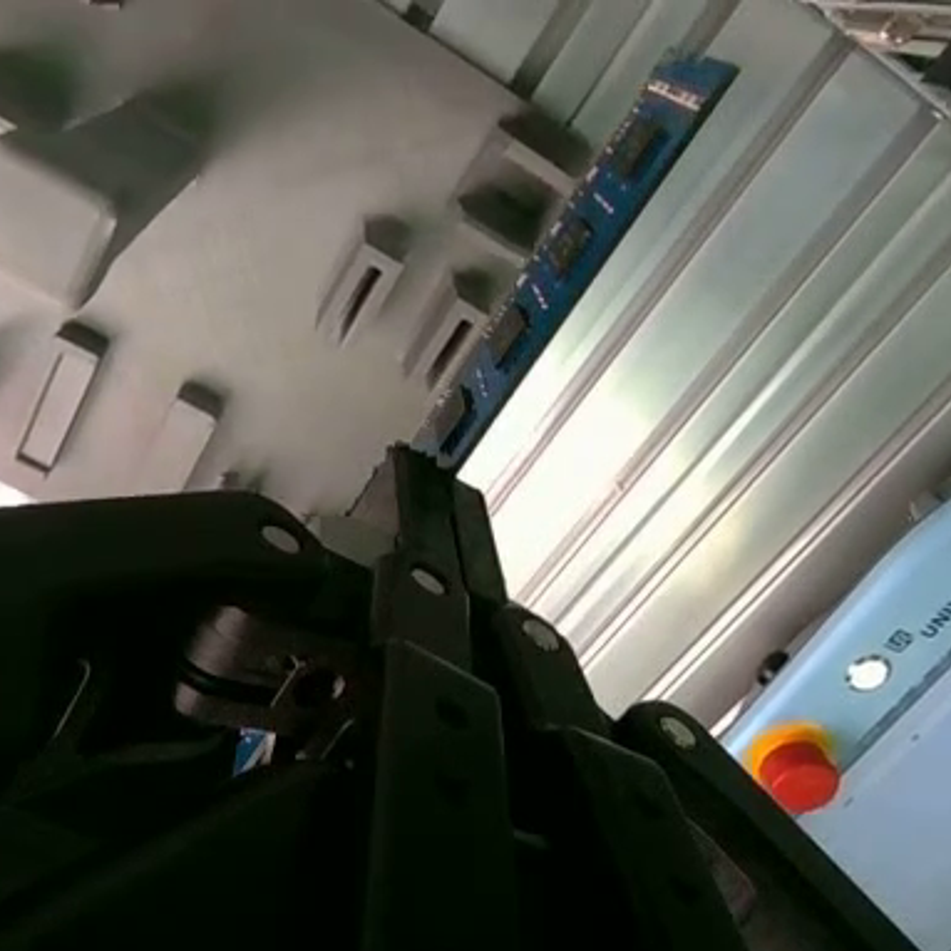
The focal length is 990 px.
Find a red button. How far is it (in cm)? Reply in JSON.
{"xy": [798, 770], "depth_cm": 38.8}
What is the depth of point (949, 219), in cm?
33.3
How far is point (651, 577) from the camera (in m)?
0.413
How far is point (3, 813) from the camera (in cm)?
8.1
